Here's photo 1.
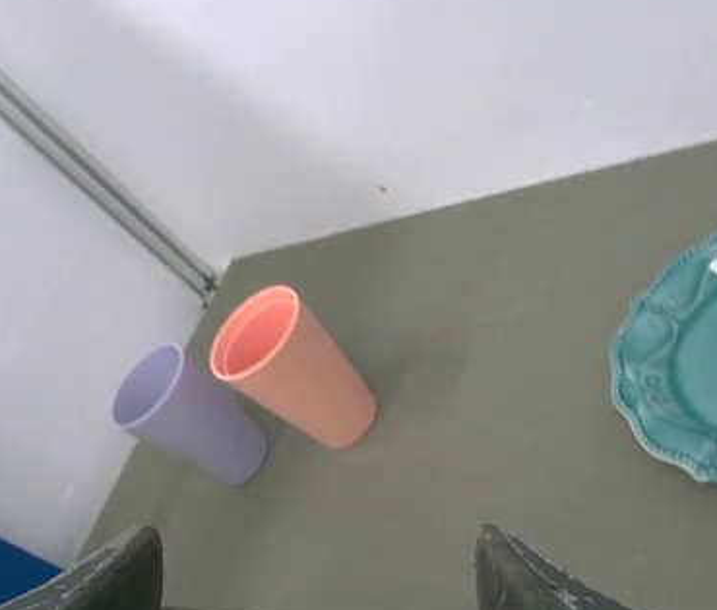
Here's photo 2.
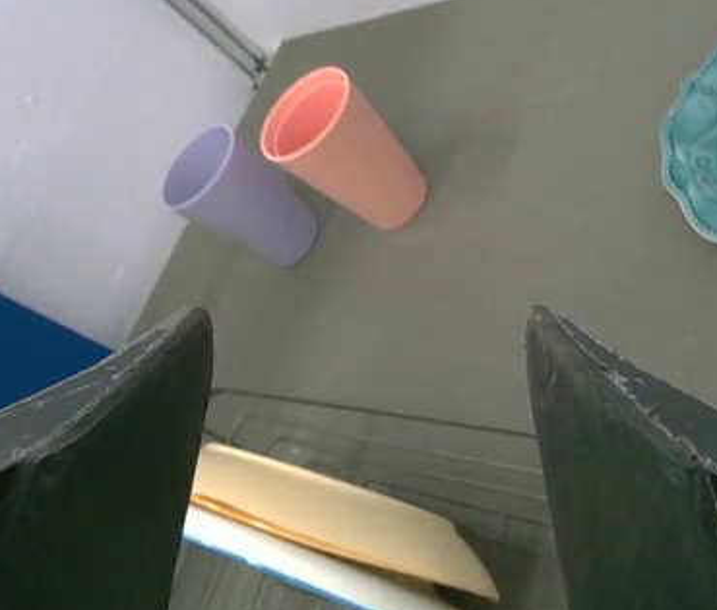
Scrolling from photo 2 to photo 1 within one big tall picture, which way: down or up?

Up

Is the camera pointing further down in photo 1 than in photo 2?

No

